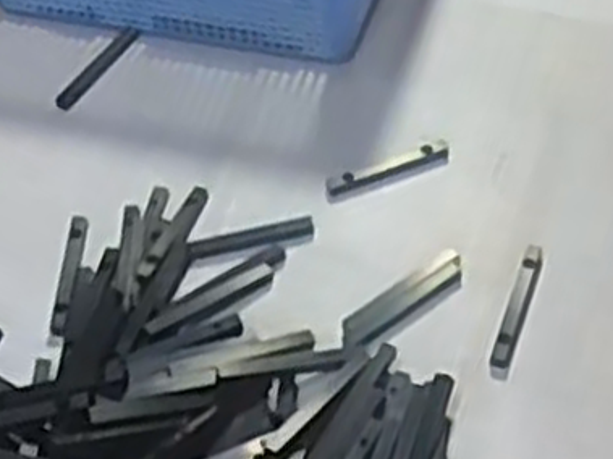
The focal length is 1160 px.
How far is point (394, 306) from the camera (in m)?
0.62
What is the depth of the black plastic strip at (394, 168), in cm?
68.4
